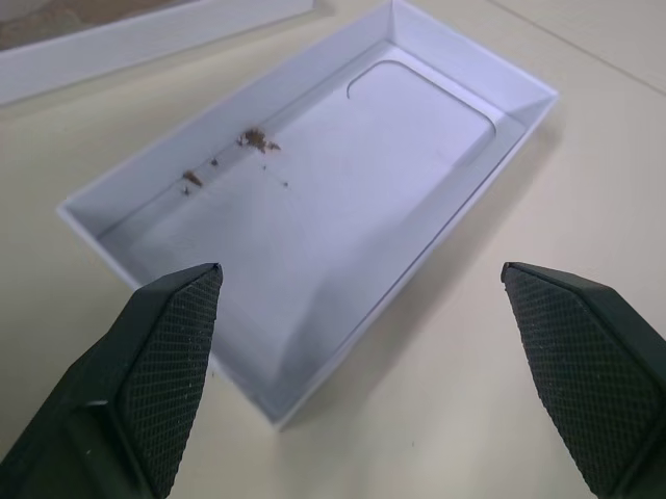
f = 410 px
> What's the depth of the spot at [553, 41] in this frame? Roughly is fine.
27 cm
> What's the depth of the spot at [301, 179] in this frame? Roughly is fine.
19 cm
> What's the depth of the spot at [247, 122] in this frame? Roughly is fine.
20 cm
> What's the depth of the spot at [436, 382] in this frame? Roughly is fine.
15 cm
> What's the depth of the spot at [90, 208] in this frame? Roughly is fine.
16 cm
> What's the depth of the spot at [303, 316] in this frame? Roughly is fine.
16 cm
